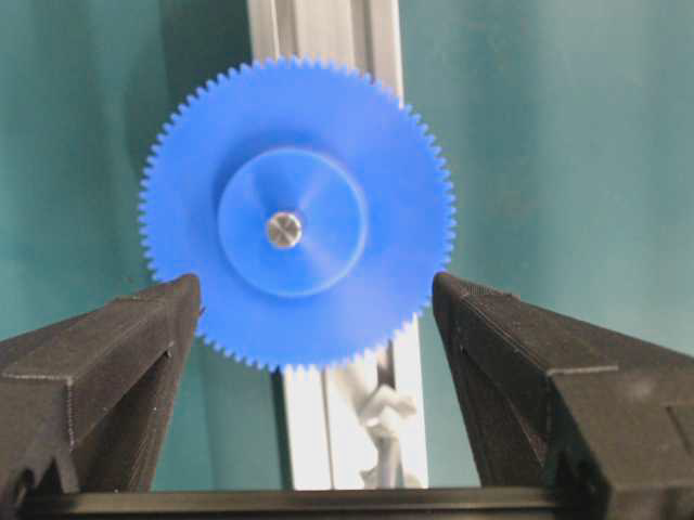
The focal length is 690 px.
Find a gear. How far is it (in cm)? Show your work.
Pixel: (297, 190)
Edges: (198, 90), (396, 330)
Apparent size = √((396 - 198)² + (330 - 90)²) = 311 px
Real size ≈ 11.3 cm
Distance = focal length × real size / apparent size = 690 × 11.3 / 311 = 25.1 cm
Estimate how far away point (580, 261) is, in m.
0.29
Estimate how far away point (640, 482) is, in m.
0.09
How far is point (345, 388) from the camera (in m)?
0.28
